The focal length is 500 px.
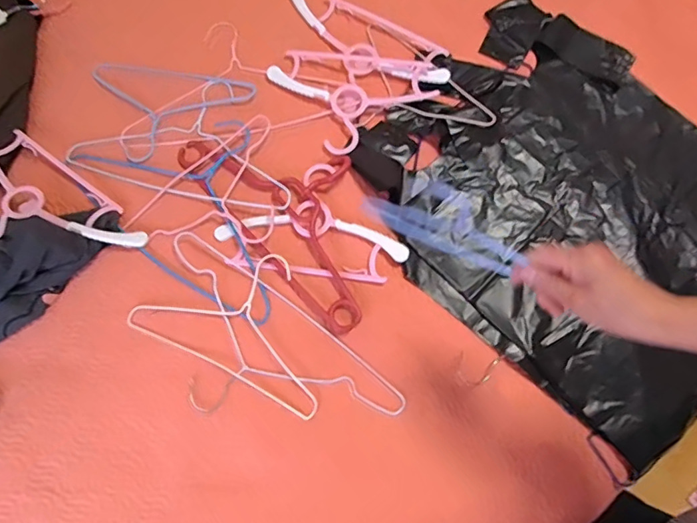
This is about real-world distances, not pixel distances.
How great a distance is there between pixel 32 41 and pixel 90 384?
0.60 metres

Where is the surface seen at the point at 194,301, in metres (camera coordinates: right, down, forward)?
(-0.219, 0.056, 0.701)

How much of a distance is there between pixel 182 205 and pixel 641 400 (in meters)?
0.70

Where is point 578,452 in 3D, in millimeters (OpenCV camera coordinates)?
(304, 253, 677)

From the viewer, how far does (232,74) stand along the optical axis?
840 mm

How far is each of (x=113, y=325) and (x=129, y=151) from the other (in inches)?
11.12

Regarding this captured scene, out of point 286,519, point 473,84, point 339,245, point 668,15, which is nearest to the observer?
point 286,519

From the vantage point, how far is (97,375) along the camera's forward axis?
673 millimetres

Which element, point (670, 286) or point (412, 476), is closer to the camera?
point (412, 476)

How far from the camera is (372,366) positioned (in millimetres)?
688

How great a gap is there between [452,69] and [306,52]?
246 mm

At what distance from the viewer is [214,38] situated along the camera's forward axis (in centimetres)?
86.7

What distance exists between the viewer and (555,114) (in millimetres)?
828

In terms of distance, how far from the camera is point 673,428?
70.4 centimetres

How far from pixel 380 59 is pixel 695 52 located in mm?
567

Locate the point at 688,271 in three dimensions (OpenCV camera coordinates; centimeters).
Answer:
(48.9, 1.4, 74.3)

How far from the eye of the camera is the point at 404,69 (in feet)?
2.70

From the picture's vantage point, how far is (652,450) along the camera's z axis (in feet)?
2.27

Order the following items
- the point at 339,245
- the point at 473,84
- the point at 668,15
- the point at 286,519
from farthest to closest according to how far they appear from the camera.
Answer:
the point at 668,15 → the point at 473,84 → the point at 339,245 → the point at 286,519

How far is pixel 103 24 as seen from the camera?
883 millimetres

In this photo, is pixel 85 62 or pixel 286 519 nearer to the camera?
pixel 286 519

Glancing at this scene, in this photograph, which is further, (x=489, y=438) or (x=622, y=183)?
(x=622, y=183)

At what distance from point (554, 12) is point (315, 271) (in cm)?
66.2
